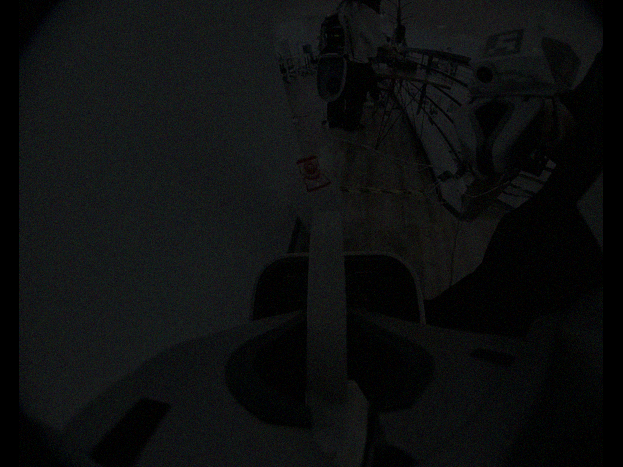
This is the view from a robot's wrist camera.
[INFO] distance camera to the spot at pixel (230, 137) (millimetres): 398
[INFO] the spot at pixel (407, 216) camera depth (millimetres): 1009
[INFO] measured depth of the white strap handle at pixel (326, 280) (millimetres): 95
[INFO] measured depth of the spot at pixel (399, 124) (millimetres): 1635
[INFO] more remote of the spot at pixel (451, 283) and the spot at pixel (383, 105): spot at pixel (383, 105)
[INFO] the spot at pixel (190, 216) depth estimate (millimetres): 325
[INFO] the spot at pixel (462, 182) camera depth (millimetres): 912
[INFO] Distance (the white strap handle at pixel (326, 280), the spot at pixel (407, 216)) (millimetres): 1161
